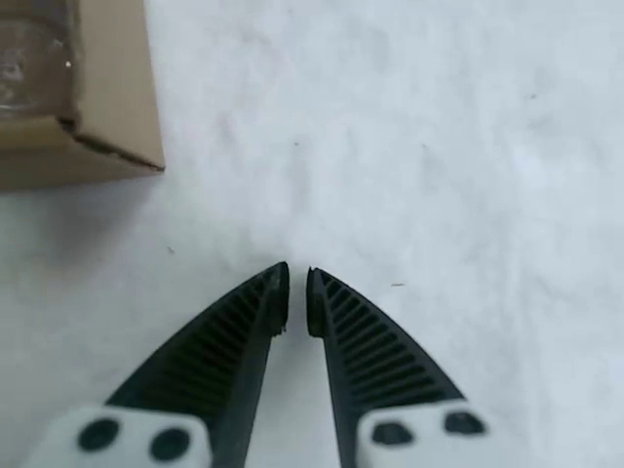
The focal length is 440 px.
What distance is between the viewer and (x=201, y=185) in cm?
16.6

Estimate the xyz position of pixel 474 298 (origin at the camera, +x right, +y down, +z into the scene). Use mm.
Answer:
(60, 25, 173)

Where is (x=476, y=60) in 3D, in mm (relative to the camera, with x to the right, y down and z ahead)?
(61, -69, 175)

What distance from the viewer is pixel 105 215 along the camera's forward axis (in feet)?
0.538

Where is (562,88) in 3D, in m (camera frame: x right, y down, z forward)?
(0.097, -0.059, 0.177)

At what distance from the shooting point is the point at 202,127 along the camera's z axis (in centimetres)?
16.7

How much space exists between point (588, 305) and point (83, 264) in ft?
0.641

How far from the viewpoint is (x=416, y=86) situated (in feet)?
0.568

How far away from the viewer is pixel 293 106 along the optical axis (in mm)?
169

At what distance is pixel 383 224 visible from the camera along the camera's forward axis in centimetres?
17.1

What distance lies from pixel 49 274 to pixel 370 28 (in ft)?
0.500

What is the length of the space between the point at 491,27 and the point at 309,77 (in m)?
0.076

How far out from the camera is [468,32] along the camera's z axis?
0.574 ft

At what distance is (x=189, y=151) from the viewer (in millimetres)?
166

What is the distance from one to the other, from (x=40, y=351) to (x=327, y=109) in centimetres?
13.9

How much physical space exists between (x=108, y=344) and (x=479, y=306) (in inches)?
5.55

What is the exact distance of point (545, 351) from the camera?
175 millimetres

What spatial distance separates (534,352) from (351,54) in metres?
0.137
